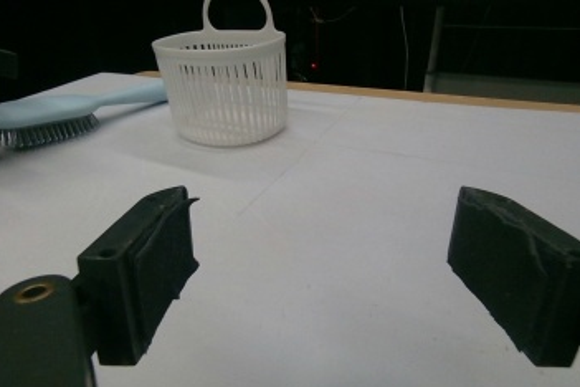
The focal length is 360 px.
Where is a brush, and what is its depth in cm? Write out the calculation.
Location: (33, 121)
Endpoints: (67, 94), (76, 137)
Span in the image = √((76 - 67)² + (137 - 94)²) = 44 px
True span ≈ 4.8 cm
Depth = focal length × true span / span in the image = 360 × 4.8 / 44 = 39.3 cm
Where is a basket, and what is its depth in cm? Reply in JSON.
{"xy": [220, 65], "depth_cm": 30.6}
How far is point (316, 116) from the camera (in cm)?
41.5
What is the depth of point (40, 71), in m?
1.192
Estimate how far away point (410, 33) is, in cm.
156.2
